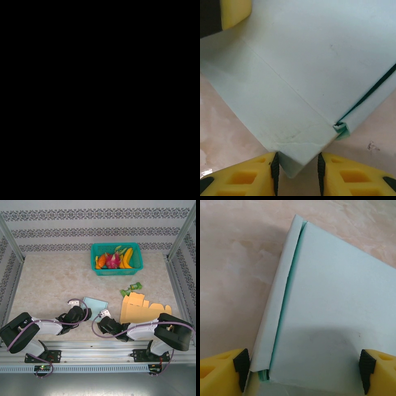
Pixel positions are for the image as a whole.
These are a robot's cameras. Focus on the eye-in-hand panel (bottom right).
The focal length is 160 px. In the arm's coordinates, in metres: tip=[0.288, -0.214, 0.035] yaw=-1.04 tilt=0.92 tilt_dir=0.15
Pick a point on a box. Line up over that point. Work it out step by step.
Box: pixel (346, 306)
Spot straight below the gripper: (303, 358)
Error right in the image ~ 0.021 m
Error up in the image ~ 0.030 m
Image right, in the arm's axes = (cos(yaw), sin(yaw)) = (cos(-1.04), sin(-1.04)) = (0.506, -0.862)
Image up, in the arm's axes = (-sin(yaw), cos(yaw)) = (0.862, 0.506)
Move = error right * image right + error up * image up = 0.021 * (0.506, -0.862) + 0.030 * (0.862, 0.506) = (0.036, -0.003) m
Target = tip + move = (0.288, -0.214) + (0.036, -0.003) = (0.324, -0.217) m
Length of the move = sqrt(0.036**2 + (-0.003)**2) = 0.036 m
Already lined up (within 0.02 m)? 0.036 >= 0.02, so no
